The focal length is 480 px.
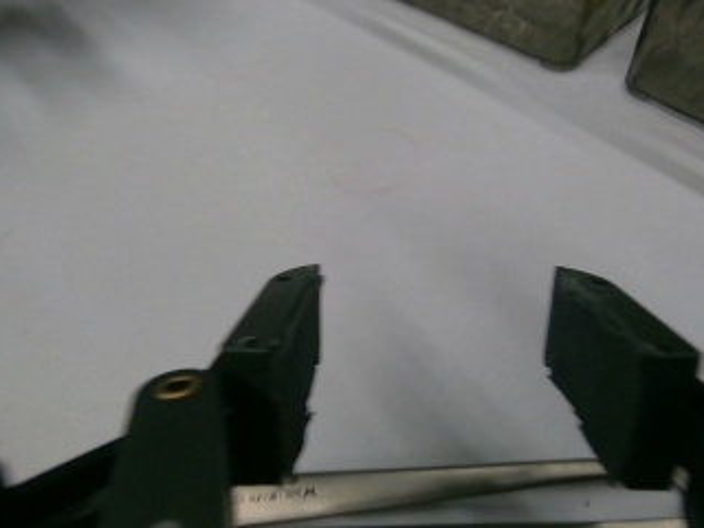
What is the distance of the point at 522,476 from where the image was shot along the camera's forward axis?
12.3cm

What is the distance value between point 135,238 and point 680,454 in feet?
0.65

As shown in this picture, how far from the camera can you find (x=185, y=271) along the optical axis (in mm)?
188

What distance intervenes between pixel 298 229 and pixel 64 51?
229 millimetres

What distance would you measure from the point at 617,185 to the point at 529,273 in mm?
52

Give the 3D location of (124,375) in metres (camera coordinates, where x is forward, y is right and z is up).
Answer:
(0.167, -0.077, -0.038)

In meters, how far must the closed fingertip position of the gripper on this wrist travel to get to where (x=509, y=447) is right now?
0.06

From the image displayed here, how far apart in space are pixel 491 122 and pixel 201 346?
148 millimetres

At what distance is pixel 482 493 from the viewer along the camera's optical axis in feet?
0.40

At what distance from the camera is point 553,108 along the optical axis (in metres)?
0.20

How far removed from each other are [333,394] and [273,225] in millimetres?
76

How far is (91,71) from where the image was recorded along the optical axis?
0.29m

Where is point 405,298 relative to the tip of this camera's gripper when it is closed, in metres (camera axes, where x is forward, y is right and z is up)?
(0.051, 0.002, -0.005)

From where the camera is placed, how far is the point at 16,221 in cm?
22.3

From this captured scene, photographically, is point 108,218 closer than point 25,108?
Yes

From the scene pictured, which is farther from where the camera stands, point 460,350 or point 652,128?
point 652,128

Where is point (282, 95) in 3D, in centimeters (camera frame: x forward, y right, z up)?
(24.1, -3.4, 8.4)

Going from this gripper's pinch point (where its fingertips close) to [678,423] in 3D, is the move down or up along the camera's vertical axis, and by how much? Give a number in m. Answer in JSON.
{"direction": "down", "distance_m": 0.017}

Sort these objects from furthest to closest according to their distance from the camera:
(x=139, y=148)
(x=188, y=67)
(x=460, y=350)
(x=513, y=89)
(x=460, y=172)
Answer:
(x=188, y=67) → (x=139, y=148) → (x=513, y=89) → (x=460, y=172) → (x=460, y=350)

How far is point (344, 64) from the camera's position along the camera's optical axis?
24.7 cm

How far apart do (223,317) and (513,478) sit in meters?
0.11

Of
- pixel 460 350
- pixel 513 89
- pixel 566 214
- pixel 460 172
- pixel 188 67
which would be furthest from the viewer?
pixel 188 67

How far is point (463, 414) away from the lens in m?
0.14

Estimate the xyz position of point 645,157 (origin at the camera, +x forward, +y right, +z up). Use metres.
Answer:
(0.177, 0.114, 0.041)

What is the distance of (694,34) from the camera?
0.536 feet

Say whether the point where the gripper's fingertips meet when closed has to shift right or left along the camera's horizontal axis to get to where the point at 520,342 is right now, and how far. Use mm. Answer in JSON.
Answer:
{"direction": "right", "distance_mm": 36}

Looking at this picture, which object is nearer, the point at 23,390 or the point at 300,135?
the point at 23,390
